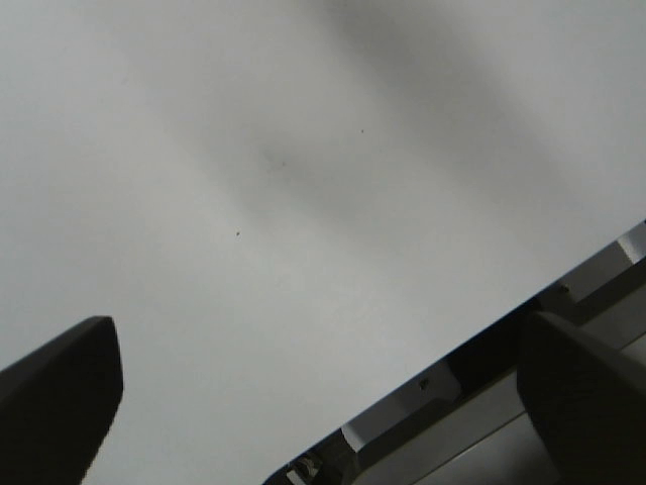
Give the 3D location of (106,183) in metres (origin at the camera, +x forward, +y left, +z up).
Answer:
(0.263, 0.113, 0.019)

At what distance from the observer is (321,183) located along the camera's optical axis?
0.845 feet

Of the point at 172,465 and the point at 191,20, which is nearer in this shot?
the point at 191,20

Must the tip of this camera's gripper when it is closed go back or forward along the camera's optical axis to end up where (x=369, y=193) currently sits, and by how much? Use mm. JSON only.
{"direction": "forward", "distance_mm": 137}

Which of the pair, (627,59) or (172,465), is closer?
(627,59)

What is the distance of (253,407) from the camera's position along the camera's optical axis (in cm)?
28.1

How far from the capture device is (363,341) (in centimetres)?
27.5

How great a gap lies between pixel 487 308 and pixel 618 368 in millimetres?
184

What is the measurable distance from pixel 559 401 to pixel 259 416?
8.23 inches

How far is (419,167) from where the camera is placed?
0.255m

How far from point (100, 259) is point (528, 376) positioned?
22.9cm

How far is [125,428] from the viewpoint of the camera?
28.7 cm

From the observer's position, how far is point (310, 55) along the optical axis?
24.7 centimetres

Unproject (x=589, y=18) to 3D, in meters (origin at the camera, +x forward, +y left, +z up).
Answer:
(0.243, -0.130, 0.097)

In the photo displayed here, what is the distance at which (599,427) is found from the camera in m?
0.092

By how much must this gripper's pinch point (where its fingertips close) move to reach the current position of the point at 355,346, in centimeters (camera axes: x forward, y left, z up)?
(15.5, -1.9, -3.8)

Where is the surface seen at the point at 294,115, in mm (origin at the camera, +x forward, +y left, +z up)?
(252, 14, 53)

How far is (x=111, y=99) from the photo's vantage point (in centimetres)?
25.5

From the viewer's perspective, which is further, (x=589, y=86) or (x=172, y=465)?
(x=172, y=465)

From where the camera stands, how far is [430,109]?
0.253m

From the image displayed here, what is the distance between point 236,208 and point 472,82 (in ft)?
0.447

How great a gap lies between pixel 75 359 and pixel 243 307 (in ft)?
0.572

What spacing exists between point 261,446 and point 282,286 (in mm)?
93

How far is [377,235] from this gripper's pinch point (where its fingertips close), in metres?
0.146

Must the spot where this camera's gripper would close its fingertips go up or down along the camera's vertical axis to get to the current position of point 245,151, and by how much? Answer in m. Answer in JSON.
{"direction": "up", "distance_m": 0.067}
